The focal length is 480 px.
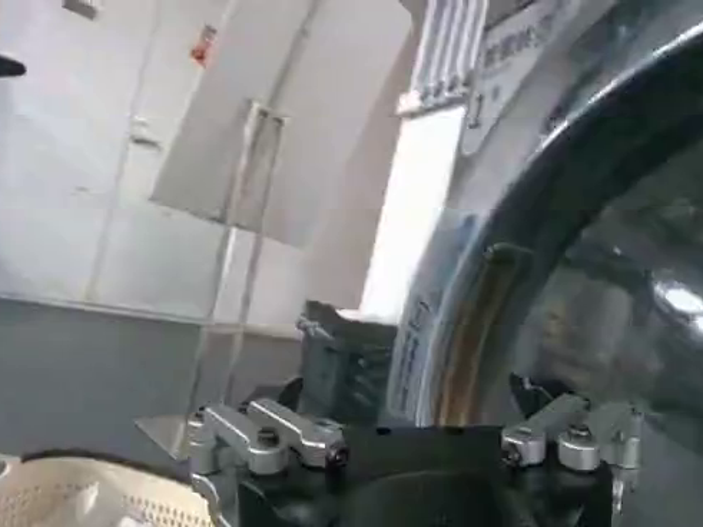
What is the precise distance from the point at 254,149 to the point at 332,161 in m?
0.31

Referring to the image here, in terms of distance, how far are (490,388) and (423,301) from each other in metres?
0.09

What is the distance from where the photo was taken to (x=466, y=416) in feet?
1.22

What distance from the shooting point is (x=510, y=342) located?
0.37m

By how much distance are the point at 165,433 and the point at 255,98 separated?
1064mm

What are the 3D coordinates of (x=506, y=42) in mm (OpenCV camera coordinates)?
(141, -201, 425)

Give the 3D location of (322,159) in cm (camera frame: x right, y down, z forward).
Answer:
(-9.8, -36.7, 170.7)

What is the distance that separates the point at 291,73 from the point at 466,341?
138.7 centimetres

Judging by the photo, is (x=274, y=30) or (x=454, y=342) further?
(x=274, y=30)

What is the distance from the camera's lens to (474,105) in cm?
45.3

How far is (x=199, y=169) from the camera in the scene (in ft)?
4.79

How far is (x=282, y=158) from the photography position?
5.280ft

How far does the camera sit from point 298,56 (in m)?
1.54

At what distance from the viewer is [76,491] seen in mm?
730

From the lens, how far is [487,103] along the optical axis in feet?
1.43

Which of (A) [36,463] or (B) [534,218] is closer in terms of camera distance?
(B) [534,218]

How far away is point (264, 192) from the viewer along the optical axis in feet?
5.25

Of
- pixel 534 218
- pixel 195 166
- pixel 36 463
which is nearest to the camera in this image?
pixel 534 218

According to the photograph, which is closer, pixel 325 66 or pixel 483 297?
pixel 483 297

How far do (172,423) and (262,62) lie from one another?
117.8 cm

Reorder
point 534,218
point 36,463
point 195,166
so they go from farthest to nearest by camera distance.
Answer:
point 195,166, point 36,463, point 534,218

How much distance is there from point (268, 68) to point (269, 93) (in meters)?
0.07

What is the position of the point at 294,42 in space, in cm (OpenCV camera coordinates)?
(-17.8, -69.7, 152.4)
